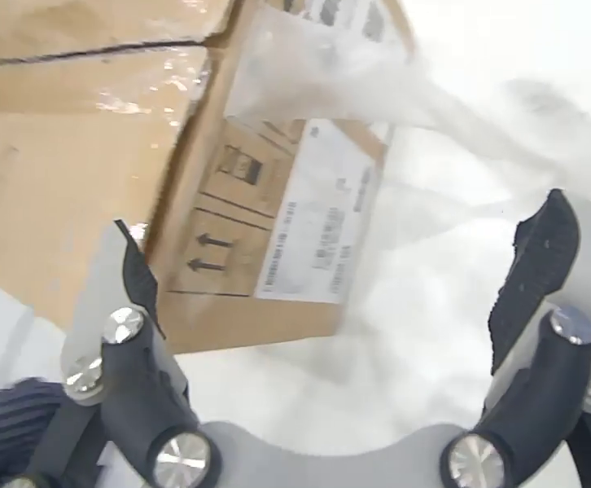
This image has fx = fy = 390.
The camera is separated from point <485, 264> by 23 cm.
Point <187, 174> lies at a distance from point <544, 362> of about 13 cm.
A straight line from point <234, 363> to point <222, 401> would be 3 cm long.
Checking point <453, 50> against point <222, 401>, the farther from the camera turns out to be point <222, 401>.
